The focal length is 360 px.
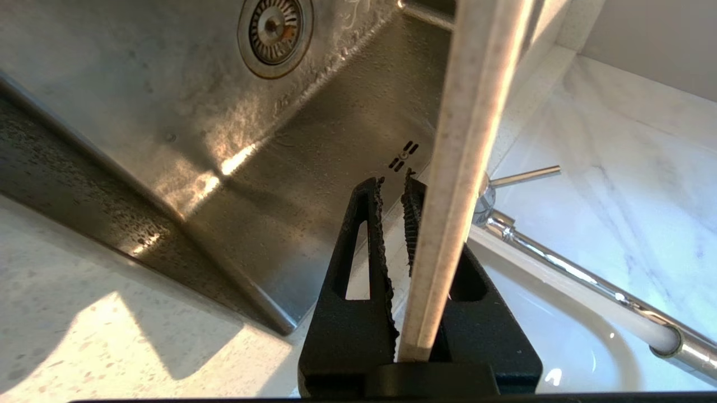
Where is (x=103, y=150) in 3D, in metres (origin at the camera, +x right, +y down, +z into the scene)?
(-0.228, -0.047, 0.319)

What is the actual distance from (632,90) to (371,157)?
0.489m

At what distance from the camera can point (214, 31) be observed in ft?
1.168

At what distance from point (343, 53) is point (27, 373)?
497 millimetres

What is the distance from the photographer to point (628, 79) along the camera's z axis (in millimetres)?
621

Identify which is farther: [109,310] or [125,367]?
[125,367]

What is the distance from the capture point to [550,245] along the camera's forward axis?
494mm

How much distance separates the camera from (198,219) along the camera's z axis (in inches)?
16.92

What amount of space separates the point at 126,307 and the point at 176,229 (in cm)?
28.5

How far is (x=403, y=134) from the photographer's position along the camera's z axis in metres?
0.475

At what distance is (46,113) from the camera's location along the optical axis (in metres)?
0.271

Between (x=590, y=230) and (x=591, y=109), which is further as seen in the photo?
(x=591, y=109)

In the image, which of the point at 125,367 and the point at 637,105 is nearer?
the point at 125,367

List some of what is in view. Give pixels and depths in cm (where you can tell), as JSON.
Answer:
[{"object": "drain", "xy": [275, 25], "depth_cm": 41.4}, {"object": "board", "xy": [465, 146]}]

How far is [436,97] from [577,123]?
262mm

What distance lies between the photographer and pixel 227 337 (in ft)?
0.764

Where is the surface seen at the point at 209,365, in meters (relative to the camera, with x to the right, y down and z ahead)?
(-0.097, 0.105, 0.233)

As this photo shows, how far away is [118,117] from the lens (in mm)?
319
